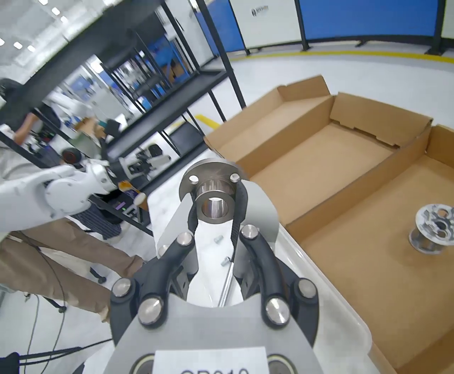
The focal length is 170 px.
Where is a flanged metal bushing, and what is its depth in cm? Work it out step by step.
Pixel: (208, 179)
Opposite edges: (182, 179), (234, 197)
Size in pixels = √((234 − 182)² + (197 − 179)²) = 55 px
True size ≈ 4.1 cm
Distance = focal length × true size ÷ size in pixels = 170 × 4.1 ÷ 55 = 12.7 cm
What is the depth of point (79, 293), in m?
0.90
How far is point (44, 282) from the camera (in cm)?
74.8
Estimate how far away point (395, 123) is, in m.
0.29
